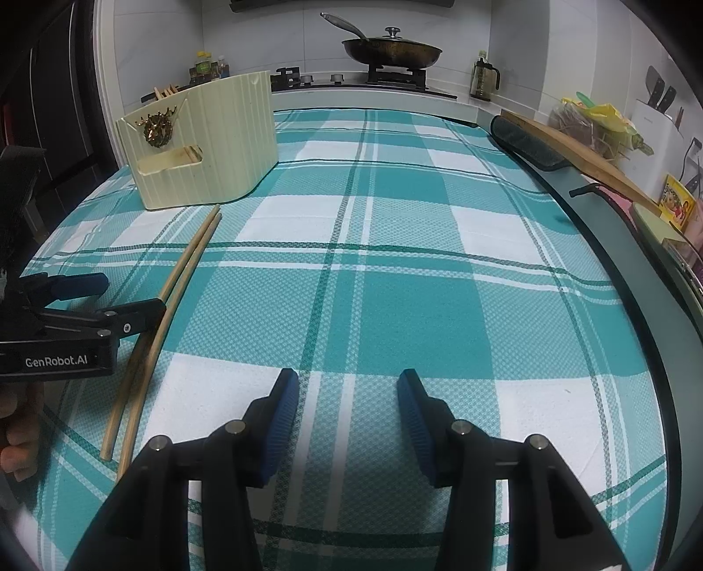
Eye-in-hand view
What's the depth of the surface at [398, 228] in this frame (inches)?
8.0 inches
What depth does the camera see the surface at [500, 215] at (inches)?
8.8 inches
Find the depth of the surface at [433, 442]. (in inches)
2.9 inches
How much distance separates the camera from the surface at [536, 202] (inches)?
10.2 inches
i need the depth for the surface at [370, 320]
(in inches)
5.8 inches
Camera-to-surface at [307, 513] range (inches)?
3.4 inches
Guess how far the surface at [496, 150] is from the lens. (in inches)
15.1 inches
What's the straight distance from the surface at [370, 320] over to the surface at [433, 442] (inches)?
3.3 inches
